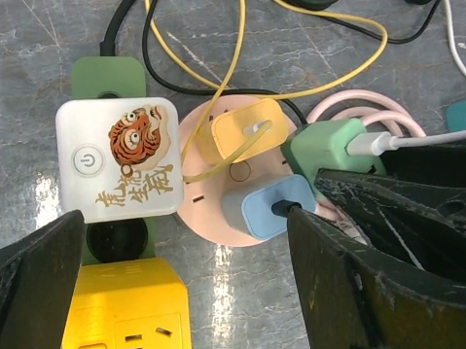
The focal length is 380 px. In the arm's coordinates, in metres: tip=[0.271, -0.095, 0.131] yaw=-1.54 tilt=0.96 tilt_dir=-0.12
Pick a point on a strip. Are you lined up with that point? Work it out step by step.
Strip: pixel (107, 79)
Spot straight below the gripper: (172, 215)
Offset right in the image ≈ -0.032 m
Offset up in the image ≈ 0.081 m
Image right, in the arm's axes = (cos(yaw), sin(yaw)) = (cos(-1.54), sin(-1.54)) = (0.031, -1.000)
Image up, in the arm's axes = (-sin(yaw), cos(yaw)) = (1.000, 0.031)
Move = offset right × image right + offset up × image up = -0.032 × (0.031, -1.000) + 0.081 × (1.000, 0.031) = (0.080, 0.035) m
New position = tip + move = (0.271, -0.095) + (0.080, 0.035) = (0.351, -0.060) m
Length of the move = √(0.080² + 0.035²) = 0.087 m
Lined up (within 0.02 m)? 0.087 ≥ 0.02, so no
